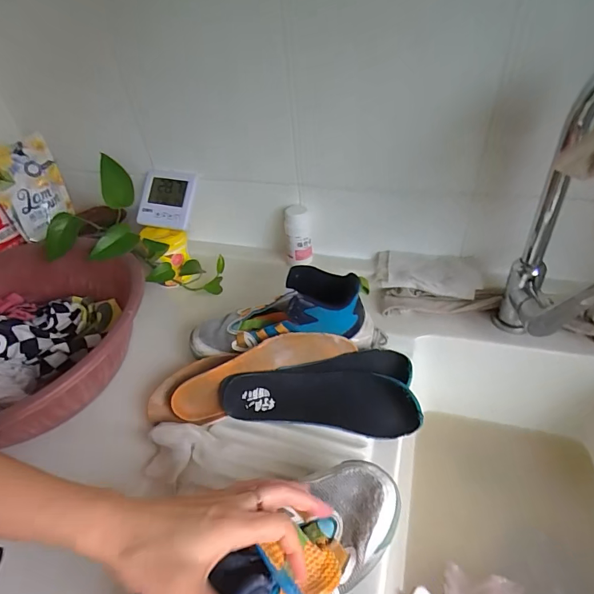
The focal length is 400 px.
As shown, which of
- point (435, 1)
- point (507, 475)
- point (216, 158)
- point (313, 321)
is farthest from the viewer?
point (216, 158)

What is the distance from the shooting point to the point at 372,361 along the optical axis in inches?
19.70

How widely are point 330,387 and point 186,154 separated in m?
0.437

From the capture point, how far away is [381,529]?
13.16 inches

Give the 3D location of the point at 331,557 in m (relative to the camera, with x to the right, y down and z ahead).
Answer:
(0.027, 0.206, 0.316)

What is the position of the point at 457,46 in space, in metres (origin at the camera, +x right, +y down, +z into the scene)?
(0.163, -0.255, 0.405)

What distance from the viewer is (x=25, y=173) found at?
26.63 inches

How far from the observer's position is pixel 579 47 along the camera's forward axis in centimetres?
48.1

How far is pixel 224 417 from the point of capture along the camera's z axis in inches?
19.15

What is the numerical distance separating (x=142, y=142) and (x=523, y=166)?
57.2 centimetres

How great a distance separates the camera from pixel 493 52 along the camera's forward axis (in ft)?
1.454

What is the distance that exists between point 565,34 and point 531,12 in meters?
0.074

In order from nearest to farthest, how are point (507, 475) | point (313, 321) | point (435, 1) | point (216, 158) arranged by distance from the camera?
point (435, 1) → point (313, 321) → point (507, 475) → point (216, 158)

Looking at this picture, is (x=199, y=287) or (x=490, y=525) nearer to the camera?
(x=490, y=525)

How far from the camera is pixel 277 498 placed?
30.1cm

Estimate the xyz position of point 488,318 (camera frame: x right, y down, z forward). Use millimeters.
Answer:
(280, 32, 583)

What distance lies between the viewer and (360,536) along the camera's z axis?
0.328m

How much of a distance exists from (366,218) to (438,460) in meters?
0.415

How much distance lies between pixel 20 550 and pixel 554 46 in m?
0.799

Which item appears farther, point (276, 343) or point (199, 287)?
point (199, 287)

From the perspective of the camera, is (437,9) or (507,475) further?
(507,475)

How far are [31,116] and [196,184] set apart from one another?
0.284 m

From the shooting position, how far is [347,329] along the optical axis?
19.74 inches
